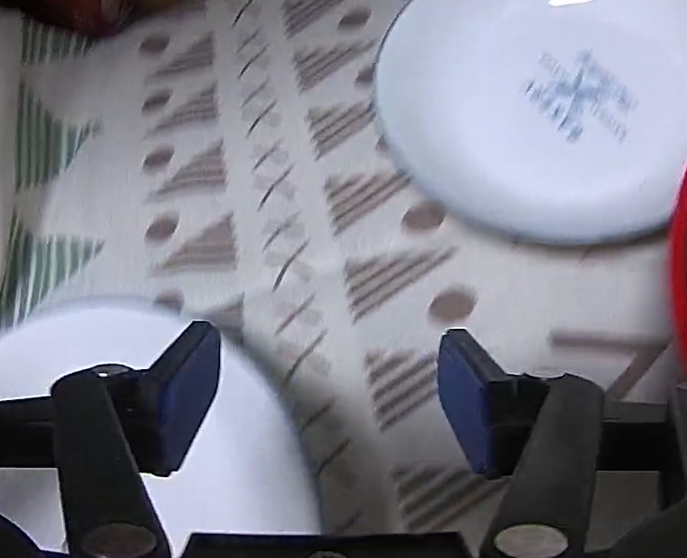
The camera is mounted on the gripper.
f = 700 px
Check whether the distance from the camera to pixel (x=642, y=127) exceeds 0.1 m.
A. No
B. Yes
B. Yes
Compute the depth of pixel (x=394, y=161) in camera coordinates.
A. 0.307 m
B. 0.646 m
A. 0.307 m
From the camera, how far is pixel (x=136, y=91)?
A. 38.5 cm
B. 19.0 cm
A. 38.5 cm
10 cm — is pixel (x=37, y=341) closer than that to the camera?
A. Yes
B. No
B. No
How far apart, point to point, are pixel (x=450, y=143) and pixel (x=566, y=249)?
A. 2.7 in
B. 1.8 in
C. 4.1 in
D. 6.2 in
A. 2.7 in
